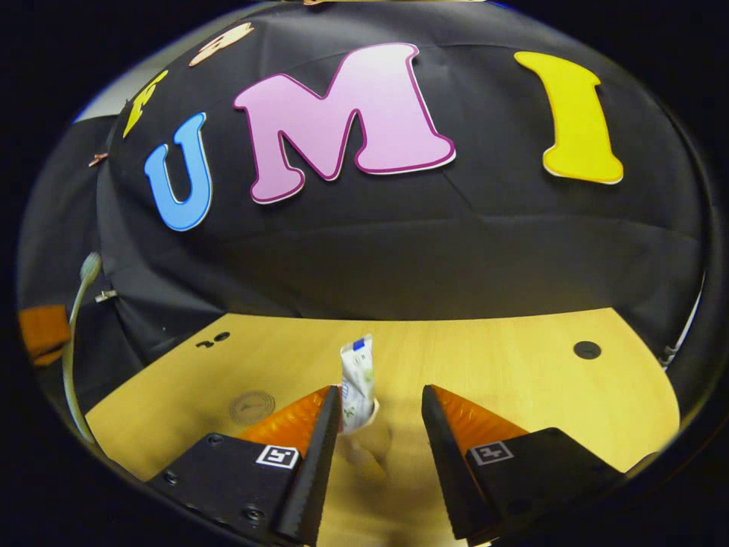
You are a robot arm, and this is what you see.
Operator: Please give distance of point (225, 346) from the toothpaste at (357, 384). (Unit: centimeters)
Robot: 53.8 centimeters.
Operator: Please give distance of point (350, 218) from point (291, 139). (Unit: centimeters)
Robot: 18.6 centimeters.
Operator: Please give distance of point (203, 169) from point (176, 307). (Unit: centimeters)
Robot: 57.9 centimeters.
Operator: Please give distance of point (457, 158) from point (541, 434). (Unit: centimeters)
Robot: 36.2 centimeters.
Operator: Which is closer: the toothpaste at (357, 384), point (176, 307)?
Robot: The toothpaste at (357, 384).
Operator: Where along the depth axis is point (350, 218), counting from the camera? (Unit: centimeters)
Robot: 39.5 centimeters.
